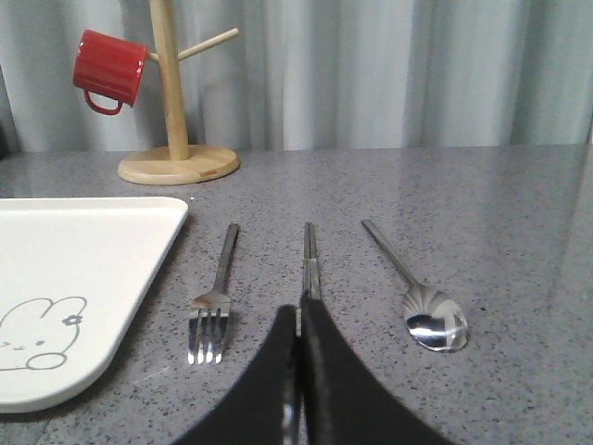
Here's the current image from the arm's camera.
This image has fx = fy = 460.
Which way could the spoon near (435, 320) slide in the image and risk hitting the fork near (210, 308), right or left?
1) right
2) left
2) left
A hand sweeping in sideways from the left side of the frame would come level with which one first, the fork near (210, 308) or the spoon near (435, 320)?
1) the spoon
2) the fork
2) the fork
